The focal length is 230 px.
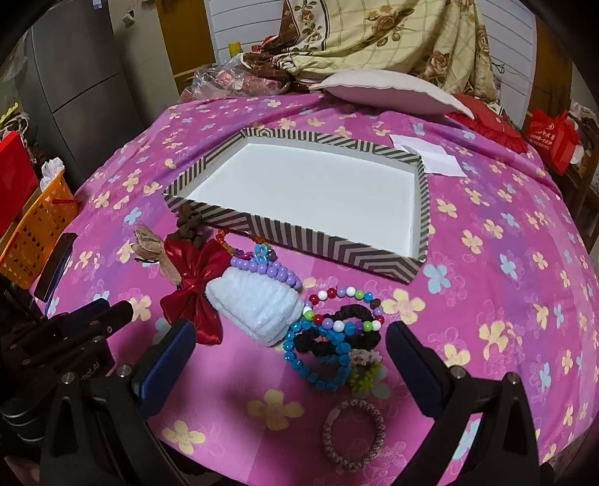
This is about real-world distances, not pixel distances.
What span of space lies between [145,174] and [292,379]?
459 millimetres

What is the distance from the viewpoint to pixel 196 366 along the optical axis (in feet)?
0.579

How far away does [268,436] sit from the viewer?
137 millimetres

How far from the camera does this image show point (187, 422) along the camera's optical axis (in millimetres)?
140

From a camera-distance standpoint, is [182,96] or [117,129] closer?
[182,96]

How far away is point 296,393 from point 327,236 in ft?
0.464

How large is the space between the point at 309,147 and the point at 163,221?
0.915ft

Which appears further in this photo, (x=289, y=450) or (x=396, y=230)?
(x=396, y=230)

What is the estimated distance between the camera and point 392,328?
0.099m

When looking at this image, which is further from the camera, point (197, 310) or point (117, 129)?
point (117, 129)

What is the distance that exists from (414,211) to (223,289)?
249 mm

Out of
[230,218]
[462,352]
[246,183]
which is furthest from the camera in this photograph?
[246,183]

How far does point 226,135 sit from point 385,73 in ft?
1.448

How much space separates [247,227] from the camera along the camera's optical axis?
0.247m

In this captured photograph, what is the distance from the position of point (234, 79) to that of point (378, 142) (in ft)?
2.423

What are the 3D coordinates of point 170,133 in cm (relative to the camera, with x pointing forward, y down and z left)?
(55.0, -33.3, 37.5)

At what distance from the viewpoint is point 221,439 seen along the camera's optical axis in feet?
0.435

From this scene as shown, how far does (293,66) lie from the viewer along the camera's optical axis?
0.730 meters

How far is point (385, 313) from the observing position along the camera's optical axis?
0.203 meters

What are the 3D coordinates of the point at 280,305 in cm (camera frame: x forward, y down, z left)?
(18.0, 5.0, 1.5)

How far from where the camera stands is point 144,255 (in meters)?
0.250

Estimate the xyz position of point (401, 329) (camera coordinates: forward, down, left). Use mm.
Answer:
(94, 39, -48)

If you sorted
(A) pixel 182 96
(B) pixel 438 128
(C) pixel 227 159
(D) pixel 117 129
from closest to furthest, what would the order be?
(C) pixel 227 159 → (B) pixel 438 128 → (A) pixel 182 96 → (D) pixel 117 129
